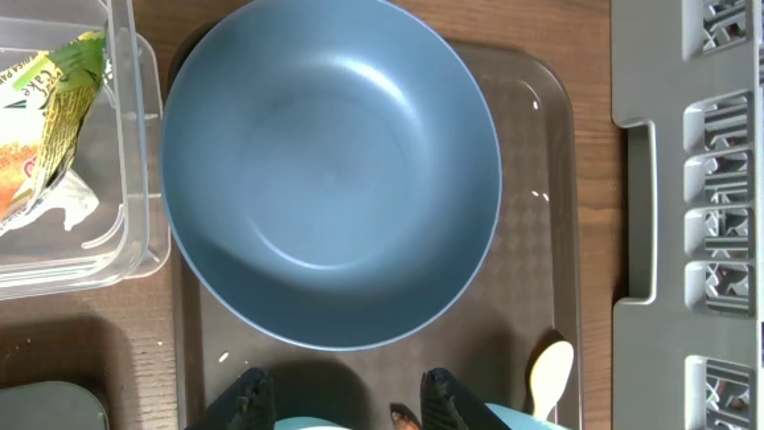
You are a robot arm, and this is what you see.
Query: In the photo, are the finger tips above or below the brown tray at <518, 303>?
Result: Below
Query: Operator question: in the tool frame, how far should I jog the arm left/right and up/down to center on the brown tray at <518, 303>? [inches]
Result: 5.4 inches right / 4.9 inches down
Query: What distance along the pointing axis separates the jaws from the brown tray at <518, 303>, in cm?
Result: Roughly 21.2 centimetres
